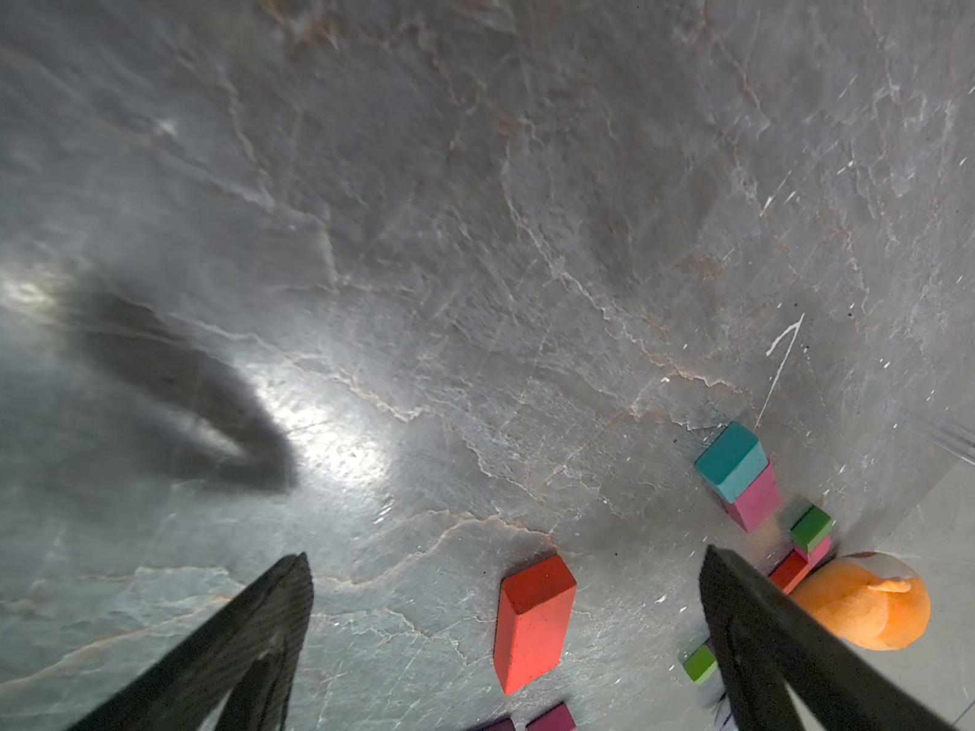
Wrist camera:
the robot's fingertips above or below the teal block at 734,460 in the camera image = below
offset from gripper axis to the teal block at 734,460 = 109 millimeters to the right, then 45 millimeters down
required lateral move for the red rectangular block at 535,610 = right
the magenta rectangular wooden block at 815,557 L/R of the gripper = right
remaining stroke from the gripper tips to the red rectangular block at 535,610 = 39 millimeters
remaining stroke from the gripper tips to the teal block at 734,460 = 90 millimeters
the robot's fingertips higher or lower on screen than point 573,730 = higher
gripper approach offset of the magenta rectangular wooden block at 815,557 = 198 millimeters
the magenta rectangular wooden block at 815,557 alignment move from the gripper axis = 289 millimeters to the right, then 247 millimeters down
